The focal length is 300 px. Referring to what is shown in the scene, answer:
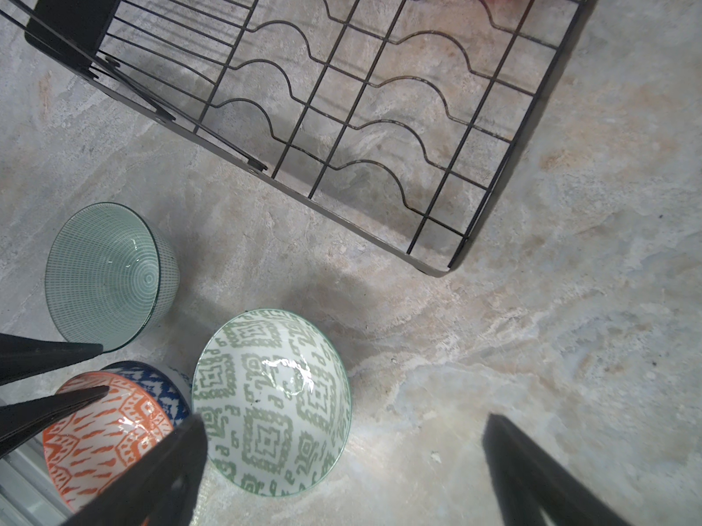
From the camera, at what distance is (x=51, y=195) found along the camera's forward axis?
32.4 centimetres

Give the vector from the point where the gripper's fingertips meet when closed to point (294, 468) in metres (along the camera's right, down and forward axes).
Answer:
(-0.038, 0.088, 0.116)

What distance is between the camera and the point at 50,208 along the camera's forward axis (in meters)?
0.32

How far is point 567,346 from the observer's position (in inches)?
8.69

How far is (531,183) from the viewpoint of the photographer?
233 millimetres

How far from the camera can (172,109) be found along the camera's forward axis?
285mm

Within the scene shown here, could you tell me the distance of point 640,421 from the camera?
209mm

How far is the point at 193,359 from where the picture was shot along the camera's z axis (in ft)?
0.91

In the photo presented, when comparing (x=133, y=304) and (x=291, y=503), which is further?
(x=133, y=304)

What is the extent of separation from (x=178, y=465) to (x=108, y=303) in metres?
0.27

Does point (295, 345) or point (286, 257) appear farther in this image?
point (286, 257)

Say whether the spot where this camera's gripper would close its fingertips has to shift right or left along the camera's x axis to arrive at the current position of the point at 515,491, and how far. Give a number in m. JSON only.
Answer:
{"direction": "right", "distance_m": 0.047}

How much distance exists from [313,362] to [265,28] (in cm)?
29.7

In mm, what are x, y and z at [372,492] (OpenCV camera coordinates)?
(17, 175, 239)

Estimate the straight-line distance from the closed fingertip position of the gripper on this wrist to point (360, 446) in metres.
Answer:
0.18

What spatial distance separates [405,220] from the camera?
0.816 feet

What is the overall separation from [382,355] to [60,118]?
16.94 inches

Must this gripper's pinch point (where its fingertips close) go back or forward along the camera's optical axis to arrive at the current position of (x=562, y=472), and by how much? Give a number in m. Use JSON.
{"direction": "back", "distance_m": 0.027}

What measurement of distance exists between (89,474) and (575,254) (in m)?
0.41

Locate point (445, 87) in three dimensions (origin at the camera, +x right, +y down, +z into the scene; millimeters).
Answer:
(79, -138, 248)

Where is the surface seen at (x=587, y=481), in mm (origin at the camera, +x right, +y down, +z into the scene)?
(169, 146, 212)

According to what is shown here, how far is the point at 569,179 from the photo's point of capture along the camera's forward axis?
0.749ft

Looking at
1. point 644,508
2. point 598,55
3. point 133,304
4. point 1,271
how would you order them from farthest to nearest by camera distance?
point 1,271
point 133,304
point 598,55
point 644,508

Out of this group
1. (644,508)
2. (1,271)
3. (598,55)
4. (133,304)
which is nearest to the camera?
(644,508)

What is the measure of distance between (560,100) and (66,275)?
1.423ft

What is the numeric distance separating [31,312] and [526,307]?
49.6 cm
